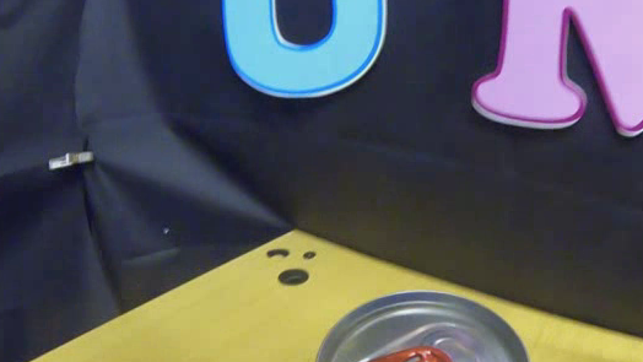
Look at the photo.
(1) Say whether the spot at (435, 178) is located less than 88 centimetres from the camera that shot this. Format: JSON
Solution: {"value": true}
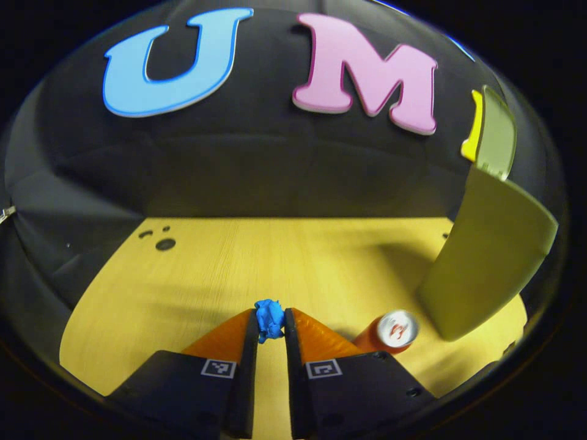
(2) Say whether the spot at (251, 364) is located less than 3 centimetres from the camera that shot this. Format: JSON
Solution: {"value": false}
